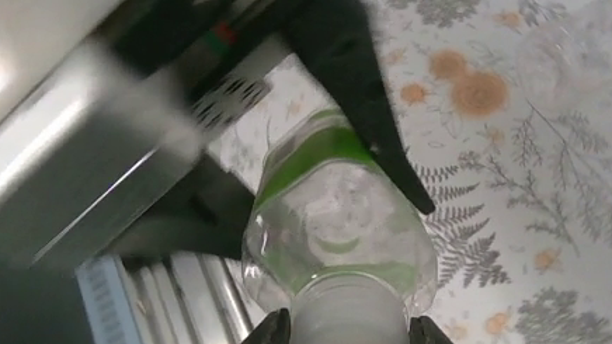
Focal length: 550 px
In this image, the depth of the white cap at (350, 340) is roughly 5.3 inches.
